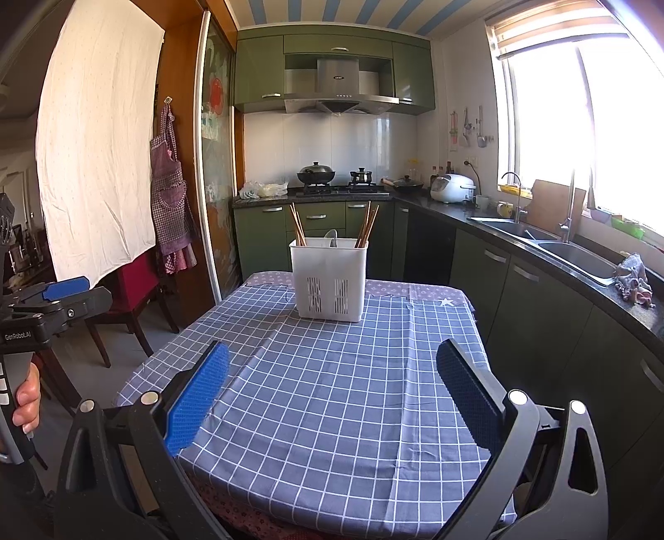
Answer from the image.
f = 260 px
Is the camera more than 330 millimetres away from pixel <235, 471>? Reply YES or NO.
NO
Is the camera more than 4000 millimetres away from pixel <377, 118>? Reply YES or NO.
NO
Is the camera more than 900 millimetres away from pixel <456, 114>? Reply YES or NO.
YES
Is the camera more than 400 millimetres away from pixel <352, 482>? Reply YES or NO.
NO
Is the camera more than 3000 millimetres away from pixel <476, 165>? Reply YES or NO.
NO
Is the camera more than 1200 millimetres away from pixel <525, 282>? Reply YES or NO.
NO
